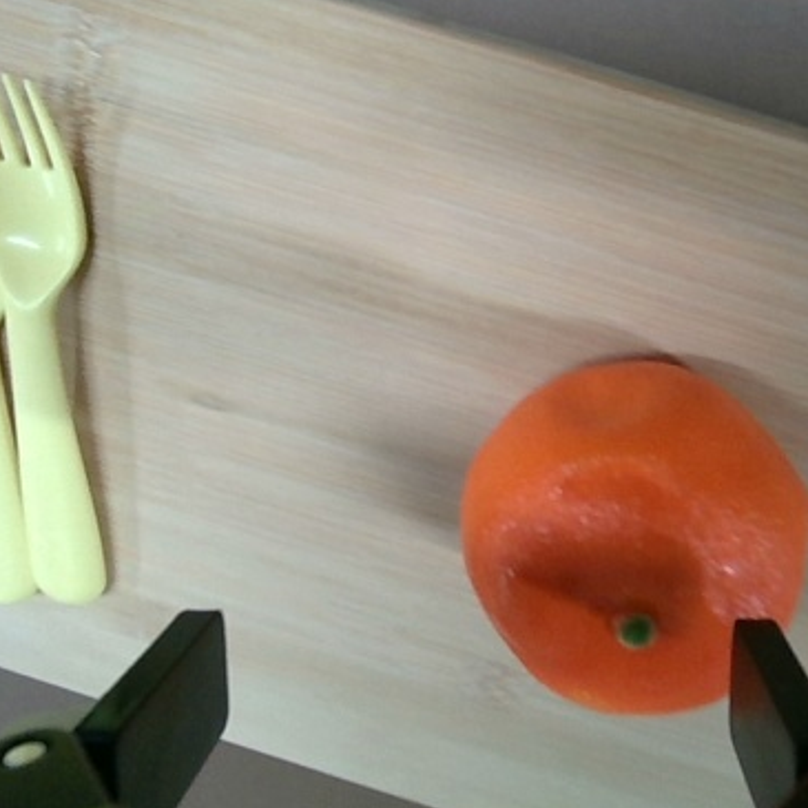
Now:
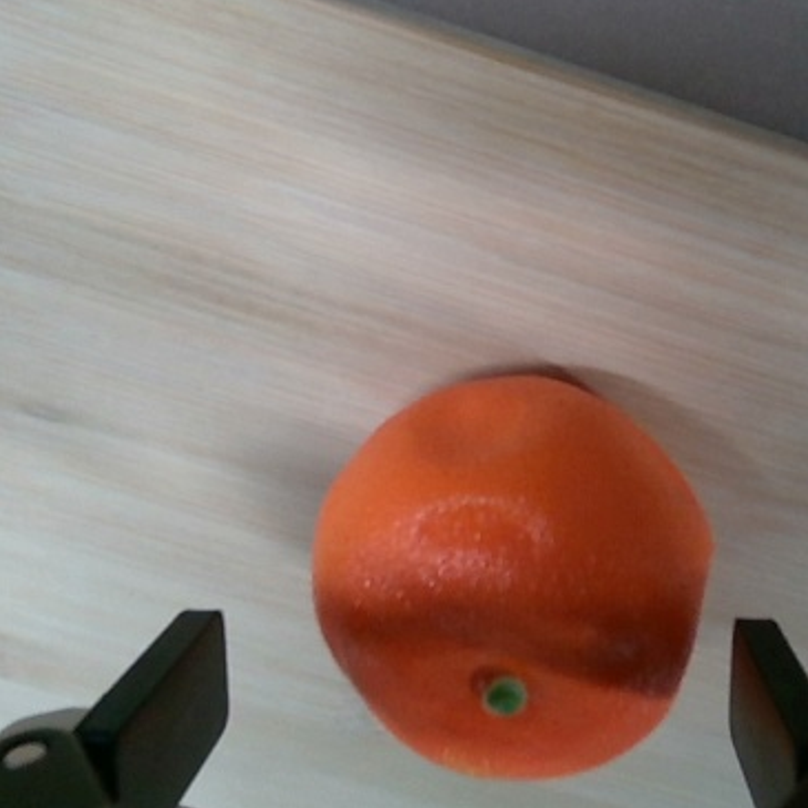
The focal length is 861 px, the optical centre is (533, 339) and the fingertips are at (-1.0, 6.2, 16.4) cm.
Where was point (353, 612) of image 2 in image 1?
[503, 557]
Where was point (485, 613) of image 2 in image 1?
[622, 556]
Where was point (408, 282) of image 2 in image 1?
[536, 281]
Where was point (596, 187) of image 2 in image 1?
[704, 194]
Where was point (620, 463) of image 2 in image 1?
[733, 432]
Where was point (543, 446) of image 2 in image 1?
[666, 415]
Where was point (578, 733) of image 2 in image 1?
[699, 669]
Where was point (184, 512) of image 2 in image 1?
[328, 491]
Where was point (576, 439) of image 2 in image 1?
[694, 411]
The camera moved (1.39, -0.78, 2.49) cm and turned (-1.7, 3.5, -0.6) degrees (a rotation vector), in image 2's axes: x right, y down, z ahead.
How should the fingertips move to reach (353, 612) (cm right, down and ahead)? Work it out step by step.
Same point in image 1: (503, 557)
Lens distortion: small
Corrected for the turn = (503, 557) rotated by (1.7, -3.5, 0.6) degrees = (448, 530)
Disparity in x = 448 - 353 = 95 px
Pixels from centre = 448 - 533 = -85 px
Depth = (focal length * move right - pixels from centre * move ahead) / disparity = (861 * 1.39 - (-85) * 2.49) / 95 = (1196.79 - (-211.65)) / 95 = 1408.44 / 95 = 14.8 cm
Right of the camera = (x - centre x) * depth / focal length = (353 - 533) * 14.8 / 861 = -3.1 cm
Down from the camera = (y - centre y) * depth / focal length = (612 - 339) * 14.8 / 861 = 4.7 cm
From the fingertips = (right, down, depth) - fingertips = (-3.1, 4.7, 14.8) - (-1.0, 6.2, 16.4) = (-2.1, -1.5, -1.6) cm
Between the fingers? maybe
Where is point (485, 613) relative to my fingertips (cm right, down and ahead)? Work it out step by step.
Same point in image 1: (622, 556)
Lens distortion: small
Corrected for the turn = (622, 556) rotated by (1.7, -3.5, 0.6) degrees = (567, 529)
Disparity in y = 529 - 613 = -84 px
Pixels from centre = 529 - 339 = 190 px
Depth = (focal length * move down - pixels from centre * move ahead) / disparity = (861 * (-0.78) - 190 * 2.49) / (-84) = (-671.58 - 473.1) / (-84) = -1144.68 / (-84) = 13.6 cm
Right of the camera = (x - centre x) * depth / focal length = (485 - 533) * 13.6 / 861 = -0.8 cm
Down from the camera = (y - centre y) * depth / focal length = (613 - 339) * 13.6 / 861 = 4.3 cm
From the fingertips = (right, down, depth) - fingertips = (-0.8, 4.3, 13.6) - (-1.0, 6.2, 16.4) = (0.2, -1.9, -2.8) cm
Between the fingers? no
